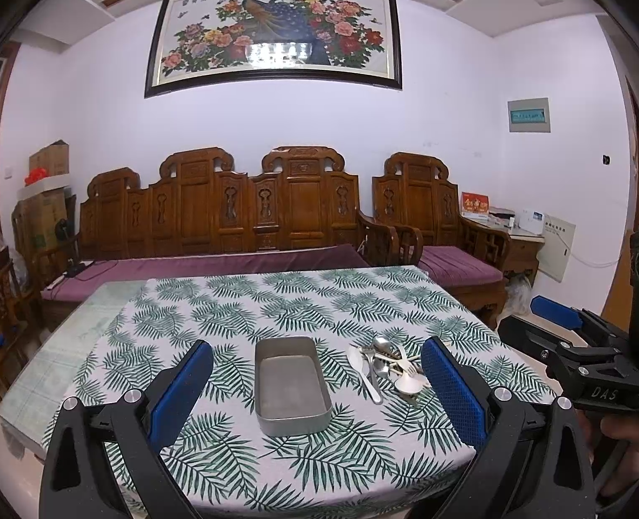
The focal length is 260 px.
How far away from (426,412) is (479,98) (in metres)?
2.33

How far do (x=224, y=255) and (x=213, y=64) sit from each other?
1.32m

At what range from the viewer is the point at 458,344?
1.833 ft

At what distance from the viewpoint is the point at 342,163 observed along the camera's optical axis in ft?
5.23

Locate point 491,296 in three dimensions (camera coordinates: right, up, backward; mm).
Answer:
(1000, -204, -1239)

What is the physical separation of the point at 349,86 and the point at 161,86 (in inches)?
51.70

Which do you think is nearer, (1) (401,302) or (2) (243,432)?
(2) (243,432)

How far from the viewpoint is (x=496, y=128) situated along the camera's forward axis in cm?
163.7

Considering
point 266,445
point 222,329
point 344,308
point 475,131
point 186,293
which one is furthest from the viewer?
point 475,131

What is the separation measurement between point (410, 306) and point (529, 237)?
1391 mm

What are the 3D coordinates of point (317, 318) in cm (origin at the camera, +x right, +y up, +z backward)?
(-0.6, -16.2, -68.8)

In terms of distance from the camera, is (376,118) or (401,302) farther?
(376,118)

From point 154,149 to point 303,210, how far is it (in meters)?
1.15

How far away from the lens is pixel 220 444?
12.38 inches

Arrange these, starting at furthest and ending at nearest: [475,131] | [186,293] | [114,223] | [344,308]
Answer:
[475,131] → [114,223] → [186,293] → [344,308]

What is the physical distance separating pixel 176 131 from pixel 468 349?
191.0cm

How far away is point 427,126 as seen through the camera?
1.60 m

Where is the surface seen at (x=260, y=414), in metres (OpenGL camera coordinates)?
(-0.096, -0.251, -0.355)

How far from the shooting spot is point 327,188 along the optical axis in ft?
5.26

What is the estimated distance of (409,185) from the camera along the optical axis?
1.67 meters

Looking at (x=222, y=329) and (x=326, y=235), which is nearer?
(x=222, y=329)

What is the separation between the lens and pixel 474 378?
0.08 m

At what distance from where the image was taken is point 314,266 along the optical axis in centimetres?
134.1
